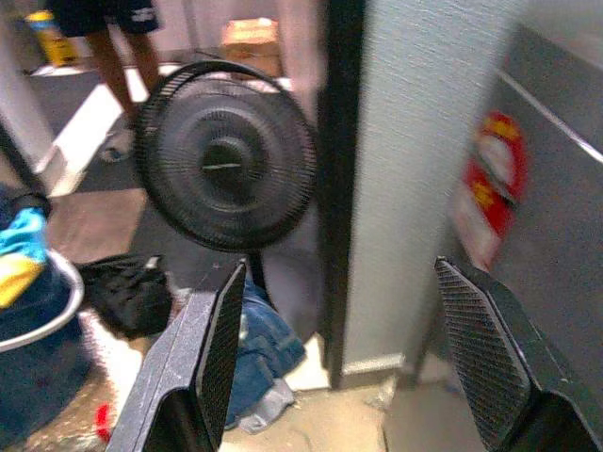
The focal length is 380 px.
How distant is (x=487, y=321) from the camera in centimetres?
8.1

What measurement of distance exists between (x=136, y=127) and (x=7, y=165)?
88.5cm

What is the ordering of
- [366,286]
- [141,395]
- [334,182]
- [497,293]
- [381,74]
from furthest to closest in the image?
[366,286]
[334,182]
[381,74]
[497,293]
[141,395]

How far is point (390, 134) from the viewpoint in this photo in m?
0.464

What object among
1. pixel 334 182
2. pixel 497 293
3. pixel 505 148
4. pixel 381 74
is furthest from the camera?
pixel 334 182

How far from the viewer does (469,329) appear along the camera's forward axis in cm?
9.0

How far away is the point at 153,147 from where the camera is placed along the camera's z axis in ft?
2.179

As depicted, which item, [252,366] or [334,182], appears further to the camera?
[252,366]

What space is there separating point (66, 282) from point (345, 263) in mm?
406

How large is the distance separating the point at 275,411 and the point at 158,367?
850mm

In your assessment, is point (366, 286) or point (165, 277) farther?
point (165, 277)

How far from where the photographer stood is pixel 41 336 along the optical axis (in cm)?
48.3

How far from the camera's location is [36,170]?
51.07 inches

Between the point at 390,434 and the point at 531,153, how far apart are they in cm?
68.2

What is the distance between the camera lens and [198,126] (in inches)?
25.78

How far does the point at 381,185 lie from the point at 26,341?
0.493 meters

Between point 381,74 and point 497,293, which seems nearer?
point 497,293

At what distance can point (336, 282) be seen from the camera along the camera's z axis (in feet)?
2.037

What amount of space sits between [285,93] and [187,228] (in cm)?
30.6

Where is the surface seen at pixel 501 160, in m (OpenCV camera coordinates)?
(0.174, -0.055, 0.331)

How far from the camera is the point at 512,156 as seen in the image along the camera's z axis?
12.23 inches

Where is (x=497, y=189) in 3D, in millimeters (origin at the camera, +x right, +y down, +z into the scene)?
(175, -30, 340)

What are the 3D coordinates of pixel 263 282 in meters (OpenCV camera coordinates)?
(-0.096, 0.147, 0.932)
